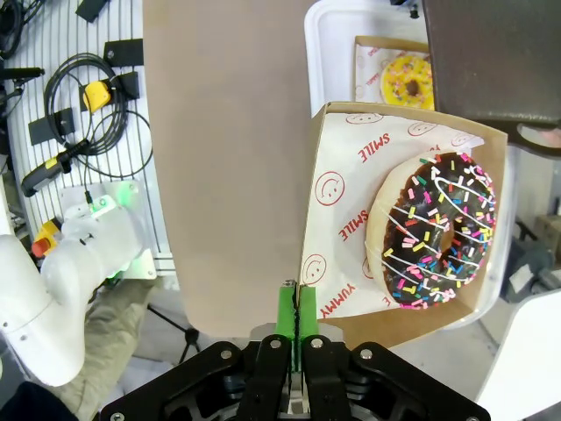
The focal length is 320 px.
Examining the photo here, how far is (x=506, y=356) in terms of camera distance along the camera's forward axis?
0.660 metres

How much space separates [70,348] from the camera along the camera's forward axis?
383 mm

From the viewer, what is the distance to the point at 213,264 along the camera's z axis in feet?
1.779

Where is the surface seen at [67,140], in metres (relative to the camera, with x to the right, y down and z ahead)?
(-0.492, -0.178, 0.603)

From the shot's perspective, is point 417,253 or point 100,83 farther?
point 100,83

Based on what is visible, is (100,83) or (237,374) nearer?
(237,374)

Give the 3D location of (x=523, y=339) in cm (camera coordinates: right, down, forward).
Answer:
(66.5, 33.4, 64.1)

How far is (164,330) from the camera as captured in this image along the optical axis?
171.8cm

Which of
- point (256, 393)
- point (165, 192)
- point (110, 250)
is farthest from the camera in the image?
point (110, 250)

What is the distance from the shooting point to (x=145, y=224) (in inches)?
26.81

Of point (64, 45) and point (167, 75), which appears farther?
point (64, 45)

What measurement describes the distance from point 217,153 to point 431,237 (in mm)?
381

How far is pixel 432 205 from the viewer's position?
157 mm

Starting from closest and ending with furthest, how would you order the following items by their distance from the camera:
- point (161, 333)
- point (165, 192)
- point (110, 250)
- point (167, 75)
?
point (167, 75), point (165, 192), point (110, 250), point (161, 333)

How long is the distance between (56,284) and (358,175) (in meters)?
0.504

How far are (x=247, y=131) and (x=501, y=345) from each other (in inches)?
31.91

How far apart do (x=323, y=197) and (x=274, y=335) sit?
0.083 metres

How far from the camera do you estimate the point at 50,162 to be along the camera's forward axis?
0.588 metres

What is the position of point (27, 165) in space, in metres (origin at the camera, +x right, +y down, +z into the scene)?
(-0.658, -0.137, 0.629)

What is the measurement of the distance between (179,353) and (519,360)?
1788 millimetres

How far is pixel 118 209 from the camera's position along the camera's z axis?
0.638 metres

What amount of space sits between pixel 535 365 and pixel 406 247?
1.007m

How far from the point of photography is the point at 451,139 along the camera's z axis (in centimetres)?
18.3
